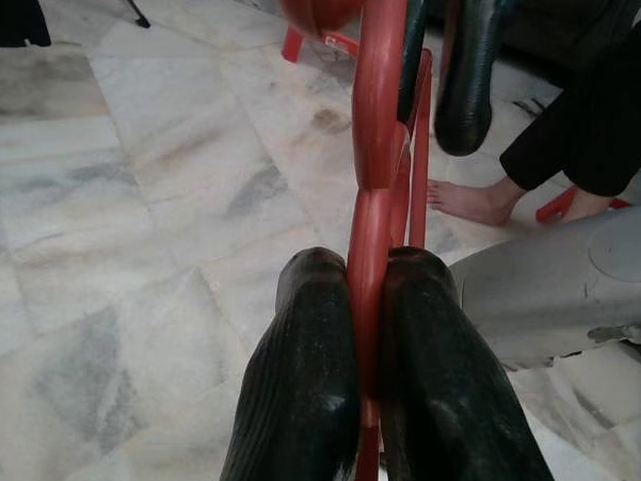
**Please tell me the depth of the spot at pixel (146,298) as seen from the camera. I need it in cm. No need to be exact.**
About 89 cm.

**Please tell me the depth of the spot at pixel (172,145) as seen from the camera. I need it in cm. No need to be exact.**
About 110 cm.

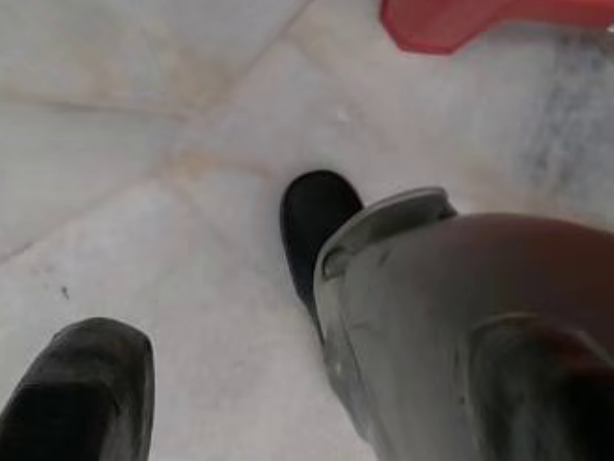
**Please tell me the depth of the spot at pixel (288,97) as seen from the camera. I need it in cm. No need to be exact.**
About 62 cm.

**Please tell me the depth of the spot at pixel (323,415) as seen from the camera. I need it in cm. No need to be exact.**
About 63 cm.

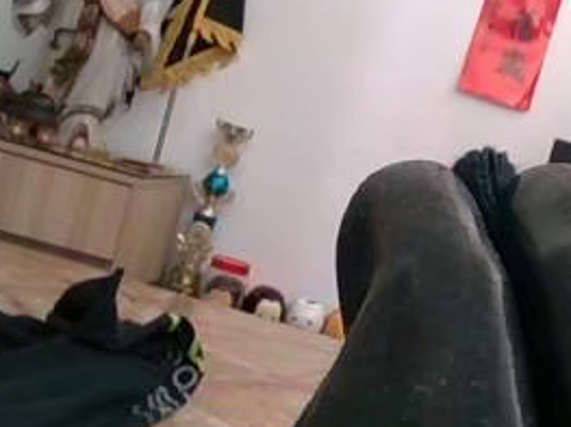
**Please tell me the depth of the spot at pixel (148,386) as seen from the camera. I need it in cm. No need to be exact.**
About 89 cm.

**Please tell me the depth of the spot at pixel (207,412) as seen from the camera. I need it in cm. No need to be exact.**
About 100 cm.

